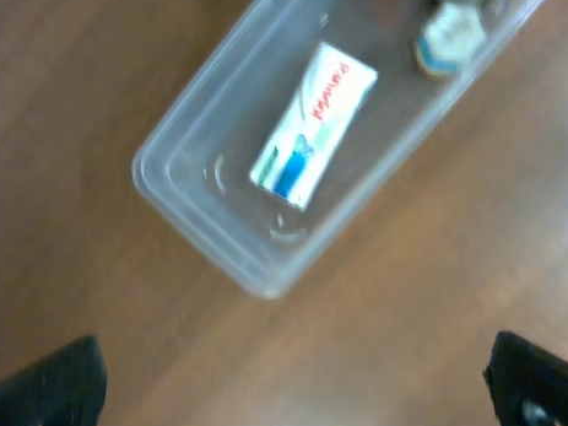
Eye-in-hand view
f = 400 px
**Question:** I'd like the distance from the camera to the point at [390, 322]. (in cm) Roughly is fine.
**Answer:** 34 cm.

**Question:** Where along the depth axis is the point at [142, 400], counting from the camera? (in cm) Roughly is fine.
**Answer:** 38 cm.

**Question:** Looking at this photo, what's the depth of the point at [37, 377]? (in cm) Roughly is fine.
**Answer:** 7 cm.

